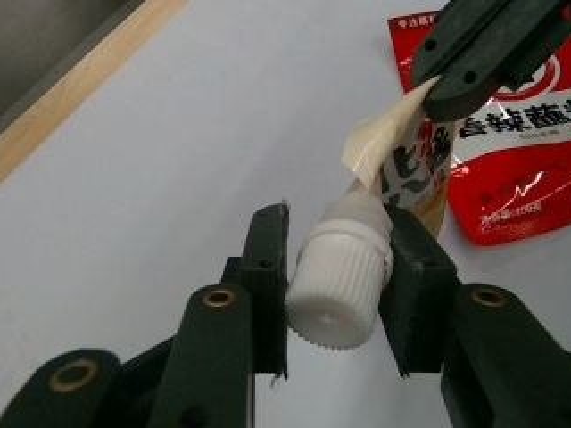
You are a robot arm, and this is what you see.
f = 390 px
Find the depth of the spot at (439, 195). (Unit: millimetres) 151 millimetres
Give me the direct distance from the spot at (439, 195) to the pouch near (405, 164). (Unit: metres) 0.040 metres
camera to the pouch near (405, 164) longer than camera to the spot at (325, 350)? nope
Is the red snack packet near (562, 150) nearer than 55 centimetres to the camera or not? yep
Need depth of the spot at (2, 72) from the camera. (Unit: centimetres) 151.0 centimetres
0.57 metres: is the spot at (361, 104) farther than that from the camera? nope
